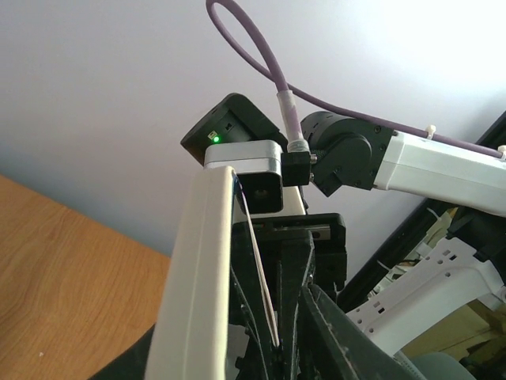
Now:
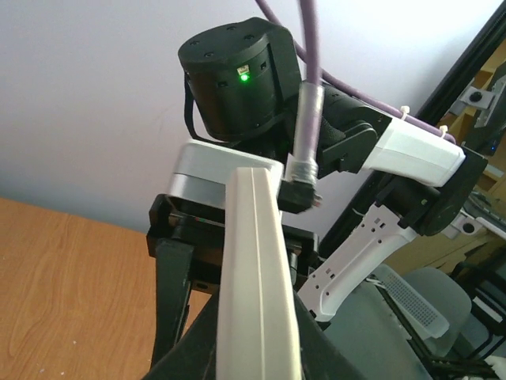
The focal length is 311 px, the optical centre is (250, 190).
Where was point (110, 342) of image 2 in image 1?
[87, 364]
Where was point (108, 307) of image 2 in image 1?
[93, 319]
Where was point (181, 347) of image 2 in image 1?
on the gripper
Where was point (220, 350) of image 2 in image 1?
on the gripper
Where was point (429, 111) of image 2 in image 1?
hidden
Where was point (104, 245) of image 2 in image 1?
[101, 249]
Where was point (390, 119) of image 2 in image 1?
moved
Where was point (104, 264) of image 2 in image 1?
[97, 268]
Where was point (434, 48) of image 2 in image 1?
[480, 97]
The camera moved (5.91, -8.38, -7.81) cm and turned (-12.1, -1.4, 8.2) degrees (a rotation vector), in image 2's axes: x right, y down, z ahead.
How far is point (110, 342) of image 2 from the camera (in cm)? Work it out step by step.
Same point in image 1: (87, 364)
Lens distortion: small
Without the rotation = (87, 364) rotated by (12.1, 1.4, -8.2) degrees = (130, 303)
Shift in y = 303 - 342 = -39 px
Pixels from centre = 303 - 190 = 113 px
Depth = (focal length · move down - pixels from centre · move ahead) / shift = (311 · (-8.38) - 113 · (-7.81)) / (-39) = (-2606.18 - (-882.53)) / (-39) = -1723.65 / (-39) = 44.2 cm
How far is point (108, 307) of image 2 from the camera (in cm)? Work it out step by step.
Same point in image 1: (93, 319)
Lens distortion: small
Without the rotation = (93, 319) rotated by (12.1, 1.4, -8.2) degrees = (126, 265)
Shift in y = 265 - 307 = -42 px
Pixels from centre = 265 - 190 = 75 px
Depth = (focal length · move down - pixels from centre · move ahead) / shift = (311 · (-8.38) - 75 · (-7.81)) / (-42) = (-2606.18 - (-585.75)) / (-42) = -2020.43 / (-42) = 48.1 cm
